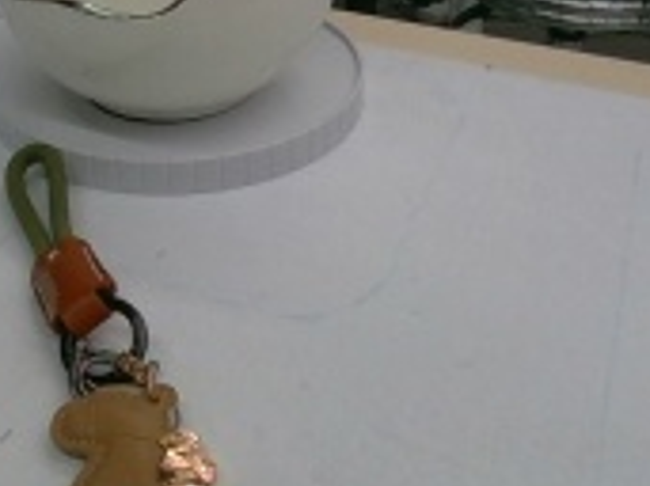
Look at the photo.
Looking through the camera, pixel (1, 244) is about 28.2 cm away.
Looking through the camera, the tan animal-shaped charm @ (138, 480) is about 20.4 cm away.
Looking through the camera, pixel (632, 13) is about 104.0 cm away.
Looking through the camera, pixel (598, 244) is about 30.5 cm away.
Looking through the camera, pixel (112, 282) is about 24.5 cm away.
Looking through the camera, pixel (229, 423) is about 22.9 cm away.
